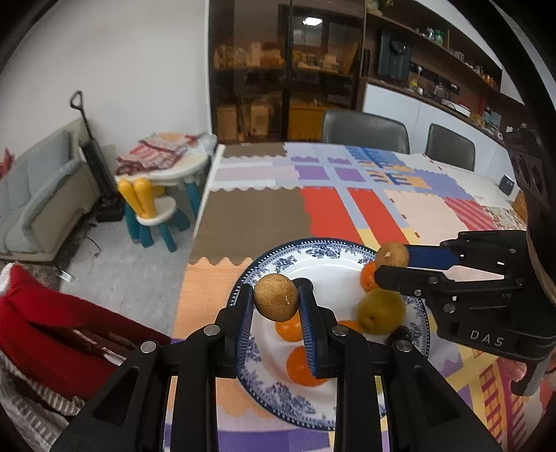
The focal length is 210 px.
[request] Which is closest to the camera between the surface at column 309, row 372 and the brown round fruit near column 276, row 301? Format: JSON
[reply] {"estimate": "brown round fruit near column 276, row 301"}
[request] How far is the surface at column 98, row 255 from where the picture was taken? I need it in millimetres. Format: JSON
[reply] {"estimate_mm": 1136}
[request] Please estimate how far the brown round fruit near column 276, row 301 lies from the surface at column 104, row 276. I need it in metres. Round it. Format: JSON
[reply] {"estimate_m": 1.44}
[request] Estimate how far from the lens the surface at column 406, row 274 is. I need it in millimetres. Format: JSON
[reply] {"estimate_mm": 117}
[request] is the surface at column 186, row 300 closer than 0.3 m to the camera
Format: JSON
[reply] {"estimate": true}
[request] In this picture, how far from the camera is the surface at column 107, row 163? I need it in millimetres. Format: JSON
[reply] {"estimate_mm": 1322}
